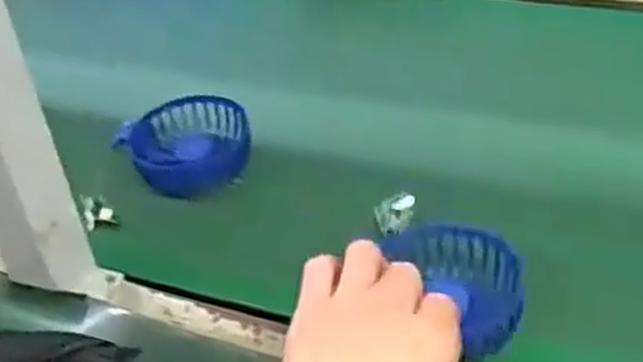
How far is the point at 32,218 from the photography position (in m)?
0.525

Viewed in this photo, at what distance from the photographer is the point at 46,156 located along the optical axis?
0.530m

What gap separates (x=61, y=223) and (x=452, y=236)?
23.5cm

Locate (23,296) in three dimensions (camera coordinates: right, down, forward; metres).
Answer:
(-0.188, 0.073, 0.575)

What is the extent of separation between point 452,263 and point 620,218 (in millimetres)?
334

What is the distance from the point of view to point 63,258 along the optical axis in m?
0.555

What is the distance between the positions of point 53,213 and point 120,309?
0.074 m

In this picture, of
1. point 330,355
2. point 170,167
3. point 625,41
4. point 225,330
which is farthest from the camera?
point 625,41

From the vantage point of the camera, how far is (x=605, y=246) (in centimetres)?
83.0

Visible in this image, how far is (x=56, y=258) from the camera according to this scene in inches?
21.61

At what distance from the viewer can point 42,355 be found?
47.0 cm

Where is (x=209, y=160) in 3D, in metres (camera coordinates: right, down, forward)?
(-0.080, -0.015, 0.655)

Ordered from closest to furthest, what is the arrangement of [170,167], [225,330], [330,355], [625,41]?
[330,355] → [225,330] → [170,167] → [625,41]

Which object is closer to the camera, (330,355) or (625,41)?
(330,355)

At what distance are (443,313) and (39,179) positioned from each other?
0.790 ft

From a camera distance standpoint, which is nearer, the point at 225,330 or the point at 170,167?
the point at 225,330

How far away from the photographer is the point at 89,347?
1.598ft

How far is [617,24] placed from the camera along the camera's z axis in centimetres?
82.6

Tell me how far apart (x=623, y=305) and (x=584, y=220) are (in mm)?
78

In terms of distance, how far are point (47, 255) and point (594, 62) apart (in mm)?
519

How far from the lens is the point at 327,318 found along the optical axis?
44.5cm

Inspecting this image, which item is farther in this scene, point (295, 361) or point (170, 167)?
point (170, 167)

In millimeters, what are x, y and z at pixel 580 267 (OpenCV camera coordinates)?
(223, 74, 828)
